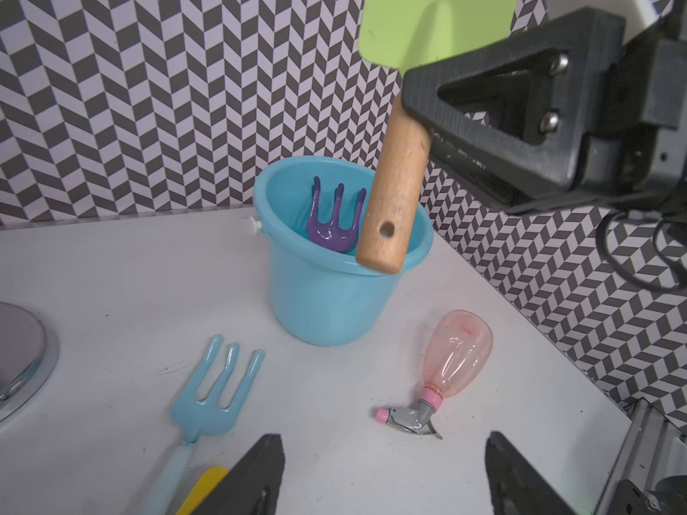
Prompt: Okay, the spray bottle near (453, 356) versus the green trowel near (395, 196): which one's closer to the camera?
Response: Closer: the green trowel

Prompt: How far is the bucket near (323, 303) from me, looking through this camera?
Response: Estimated at 35.0 cm.

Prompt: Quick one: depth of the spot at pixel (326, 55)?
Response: I'd say 55.8 cm.

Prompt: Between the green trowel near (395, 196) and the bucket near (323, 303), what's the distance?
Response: I'd say 23.6 cm.

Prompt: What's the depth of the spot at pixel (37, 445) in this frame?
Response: I'd estimate 27.4 cm.

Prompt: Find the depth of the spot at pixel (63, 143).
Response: That's 44.0 cm.

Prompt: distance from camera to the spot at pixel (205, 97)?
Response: Depth: 49.8 cm.

